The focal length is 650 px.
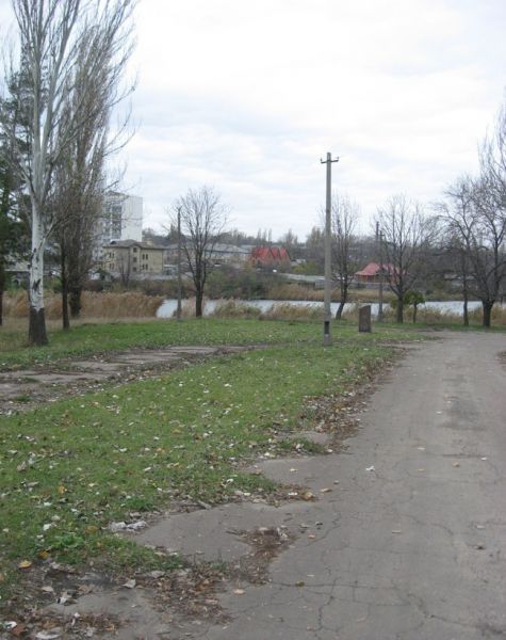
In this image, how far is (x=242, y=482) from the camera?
6.16 metres

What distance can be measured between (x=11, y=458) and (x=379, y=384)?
844cm

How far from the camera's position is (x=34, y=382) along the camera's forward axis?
12.2 metres

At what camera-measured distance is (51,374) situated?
13258mm

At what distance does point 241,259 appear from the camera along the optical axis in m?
73.4

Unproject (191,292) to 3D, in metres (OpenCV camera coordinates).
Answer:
(-5.46, -2.40, 57.28)

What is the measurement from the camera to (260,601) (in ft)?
12.5

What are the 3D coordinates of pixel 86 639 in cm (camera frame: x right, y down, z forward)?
(-86, 166, 337)

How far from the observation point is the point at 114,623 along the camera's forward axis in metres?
3.54

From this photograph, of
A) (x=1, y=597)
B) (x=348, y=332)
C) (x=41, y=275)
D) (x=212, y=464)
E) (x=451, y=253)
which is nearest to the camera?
(x=1, y=597)

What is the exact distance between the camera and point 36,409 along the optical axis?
920 cm

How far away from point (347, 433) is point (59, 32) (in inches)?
629

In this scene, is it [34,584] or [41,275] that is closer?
[34,584]

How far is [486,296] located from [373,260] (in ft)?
35.6

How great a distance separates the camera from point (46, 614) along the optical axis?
11.8 feet

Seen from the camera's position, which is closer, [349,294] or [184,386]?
[184,386]

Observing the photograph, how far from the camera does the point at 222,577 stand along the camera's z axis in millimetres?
4148

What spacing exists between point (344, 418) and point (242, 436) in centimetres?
229

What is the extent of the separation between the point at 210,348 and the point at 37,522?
15.1m

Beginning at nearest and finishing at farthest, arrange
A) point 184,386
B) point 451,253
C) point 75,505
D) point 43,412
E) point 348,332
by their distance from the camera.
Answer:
point 75,505 < point 43,412 < point 184,386 < point 348,332 < point 451,253

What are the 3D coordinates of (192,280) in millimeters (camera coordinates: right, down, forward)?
(-4785, -3148, 51094)

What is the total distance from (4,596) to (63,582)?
1.19 feet

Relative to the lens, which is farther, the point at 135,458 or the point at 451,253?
the point at 451,253
